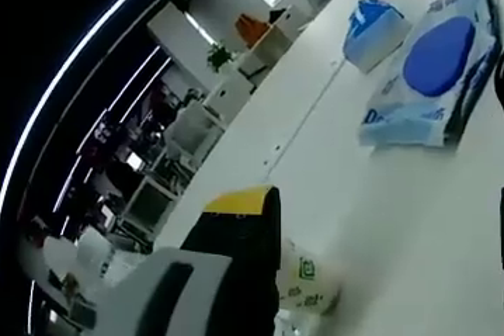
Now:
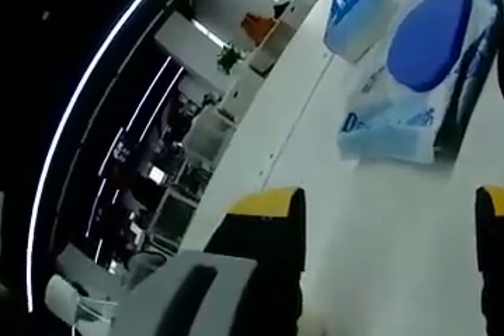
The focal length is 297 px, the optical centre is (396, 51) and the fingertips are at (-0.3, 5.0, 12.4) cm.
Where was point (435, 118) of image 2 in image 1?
[444, 115]
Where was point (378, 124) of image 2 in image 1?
[396, 118]
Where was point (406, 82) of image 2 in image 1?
[419, 88]
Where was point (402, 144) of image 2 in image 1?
[418, 132]
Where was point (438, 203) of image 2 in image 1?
[447, 180]
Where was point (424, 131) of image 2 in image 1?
[437, 123]
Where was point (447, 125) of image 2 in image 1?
[453, 120]
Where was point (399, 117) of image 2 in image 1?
[413, 113]
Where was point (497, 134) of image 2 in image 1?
[490, 127]
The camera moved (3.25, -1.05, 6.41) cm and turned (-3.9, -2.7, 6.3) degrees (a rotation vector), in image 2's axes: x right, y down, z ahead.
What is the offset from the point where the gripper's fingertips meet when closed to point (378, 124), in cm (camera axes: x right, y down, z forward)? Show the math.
Match in image 1: (396, 118)
Lens distortion: small
Without the rotation = (396, 118) rotated by (3.9, 2.7, -6.3) degrees = (416, 96)
Parallax in x = 416 − 378 = 38 px
Pixels from centre = 416 − 396 = 20 px
Depth = (focal length × move right − pixels from centre × move ahead) / parallax = (297 × 3.25 − 20 × 6.41) / 38 = (965.25 − 128.2) / 38 = 837.05 / 38 = 22.0 cm
Right of the camera = (x − centre x) × depth / focal length = (378 − 396) × 22.0 / 297 = -1.3 cm
Down from the camera = (y − centre y) × depth / focal length = (124 − 51) × 22.0 / 297 = 5.4 cm
From the fingertips = (right, down, depth) − fingertips = (-1.3, 5.4, 22.0) − (-0.3, 5.0, 12.4) = (-1.0, 0.4, 9.6) cm
Between the fingers? no
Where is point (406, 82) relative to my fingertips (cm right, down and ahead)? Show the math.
Match in image 1: (419, 88)
Lens distortion: small
Without the rotation = (419, 88) rotated by (3.9, 2.7, -6.3) degrees = (436, 64)
Parallax in x = 436 − 406 = 30 px
Pixels from centre = 436 − 396 = 40 px
Depth = (focal length × move right − pixels from centre × move ahead) / parallax = (297 × 3.25 − 40 × 6.41) / 30 = (965.25 − 256.4) / 30 = 708.85 / 30 = 23.6 cm
Right of the camera = (x − centre x) × depth / focal length = (406 − 396) × 23.6 / 297 = 0.8 cm
Down from the camera = (y − centre y) × depth / focal length = (82 − 51) × 23.6 / 297 = 2.5 cm
From the fingertips = (right, down, depth) − fingertips = (0.8, 2.5, 23.6) − (-0.3, 5.0, 12.4) = (1.1, -2.5, 11.2) cm
Between the fingers? no
